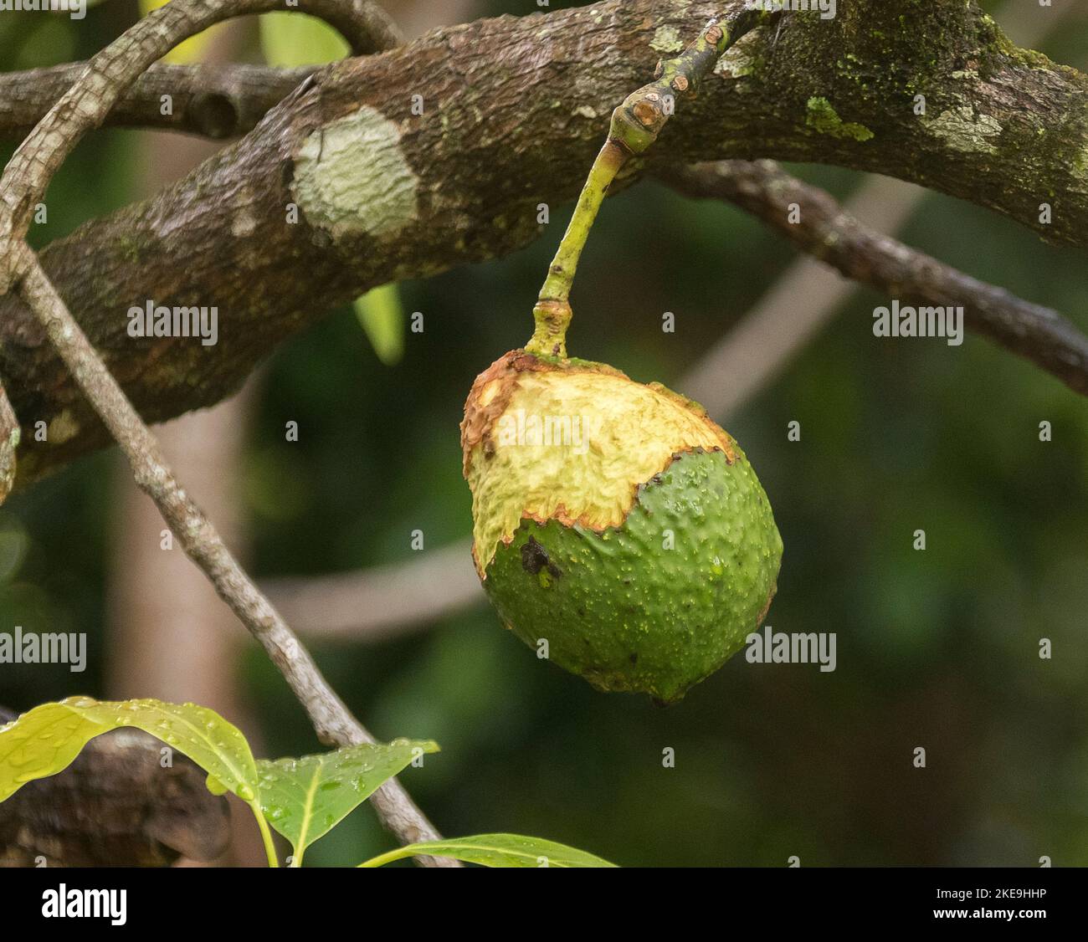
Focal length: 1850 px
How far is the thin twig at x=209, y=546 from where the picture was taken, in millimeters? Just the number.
534
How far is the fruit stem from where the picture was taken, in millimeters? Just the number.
489
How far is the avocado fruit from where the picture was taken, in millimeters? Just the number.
501
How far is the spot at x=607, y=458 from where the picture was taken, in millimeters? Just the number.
505
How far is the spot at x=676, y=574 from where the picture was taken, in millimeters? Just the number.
500
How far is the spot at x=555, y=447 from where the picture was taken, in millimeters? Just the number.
507
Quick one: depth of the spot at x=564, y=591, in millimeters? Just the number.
499
